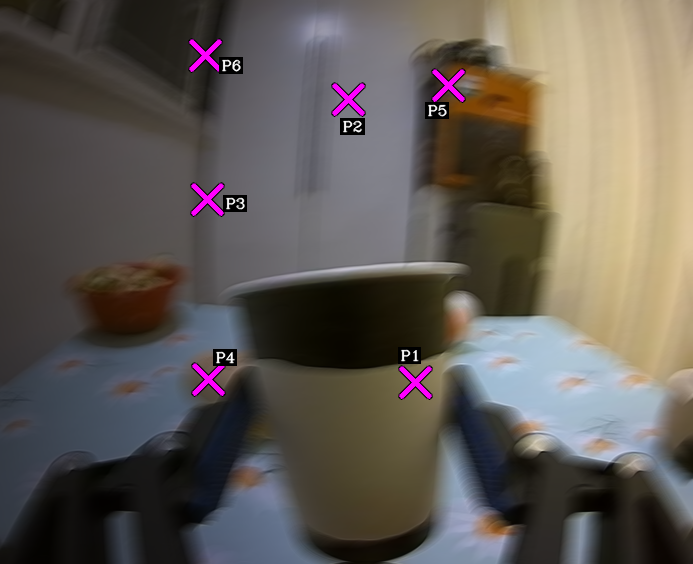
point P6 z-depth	1.360 metres
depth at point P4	0.270 metres
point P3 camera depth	1.597 metres
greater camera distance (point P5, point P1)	point P5
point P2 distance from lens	1.530 metres
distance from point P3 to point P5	1.211 metres
